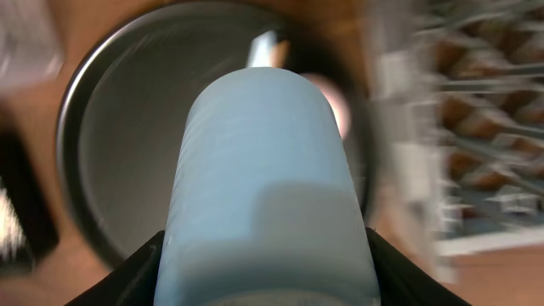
farther-by the spot at [125, 243] vs the spot at [502, 71]: 95 millimeters
the spot at [507, 87] range from camera: 260 millimeters
depth to the spot at [122, 178]: 332 millimeters
the spot at [426, 252] z distance from camera: 218 millimeters
the spot at [409, 93] camera depth: 195 millimeters
depth at the spot at [526, 76]: 256 millimeters
